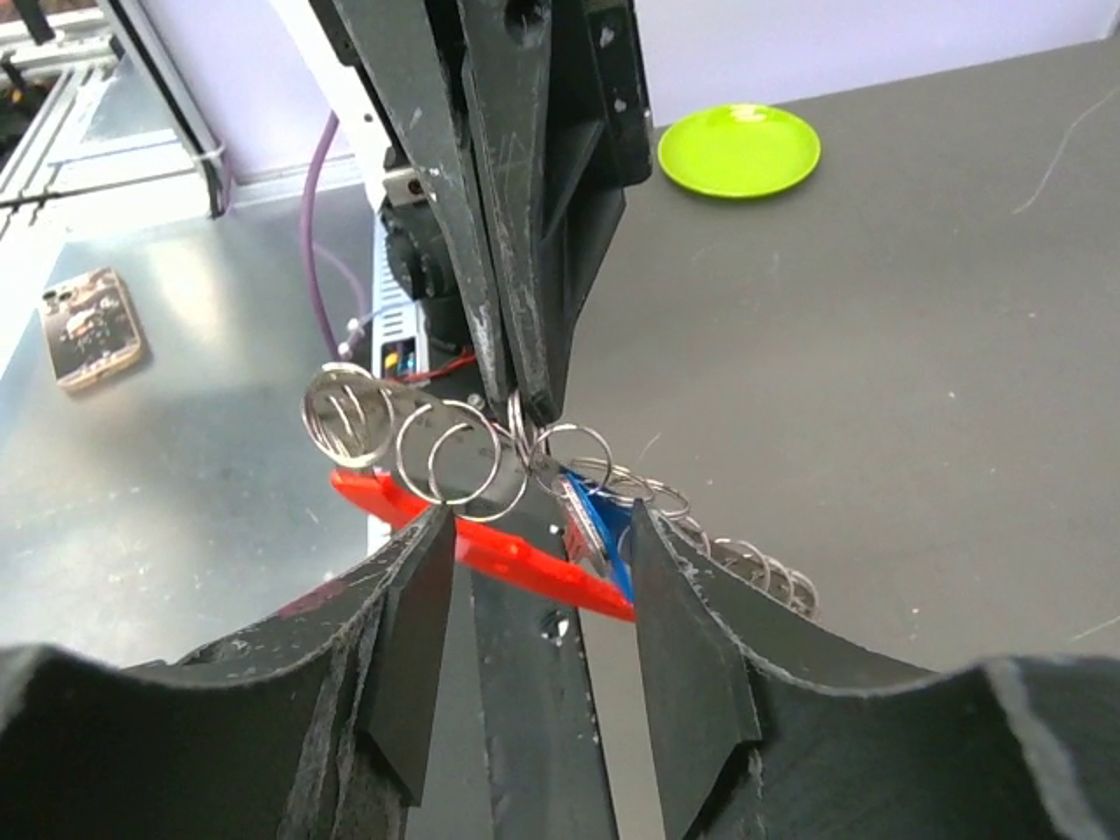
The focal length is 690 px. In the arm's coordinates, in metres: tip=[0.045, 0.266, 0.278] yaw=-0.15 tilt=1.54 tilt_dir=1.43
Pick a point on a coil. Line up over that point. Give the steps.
Coil: at (368, 420)
Where the gripper would land: (604, 778)
Error right in the picture ≈ -0.037 m
Error up in the picture ≈ 0.018 m
Picture right, in the arm's axes = (cos(yaw), sin(yaw)) = (cos(-0.15), sin(-0.15)) = (0.989, -0.149)
Picture up, in the arm's axes = (-sin(yaw), cos(yaw)) = (0.149, 0.989)
Move = error right × picture right + error up × picture up = -0.037 × (0.989, -0.149) + 0.018 × (0.149, 0.989) = (-0.034, 0.023) m
Target = tip + move = (0.045, 0.266) + (-0.034, 0.023) = (0.011, 0.289) m
Length of the move = √((-0.034)² + 0.023²) = 0.041 m
Lined up already (within 0.02 m)? 0.041 ≥ 0.02, so no
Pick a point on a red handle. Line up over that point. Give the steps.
Red handle: at (499, 555)
Where the gripper would land: (604, 778)
Error right in the picture ≈ -0.017 m
Error up in the picture ≈ 0.015 m
Picture right, in the arm's axes = (cos(yaw), sin(yaw)) = (cos(-0.15), sin(-0.15)) = (0.989, -0.149)
Picture up, in the arm's axes = (-sin(yaw), cos(yaw)) = (0.149, 0.989)
Move = error right × picture right + error up × picture up = -0.017 × (0.989, -0.149) + 0.015 × (0.149, 0.989) = (-0.015, 0.017) m
Target = tip + move = (0.045, 0.266) + (-0.015, 0.017) = (0.030, 0.283) m
Length of the move = √((-0.015)² + 0.017²) = 0.023 m
Lined up already (within 0.02 m)? 0.023 ≥ 0.02, so no
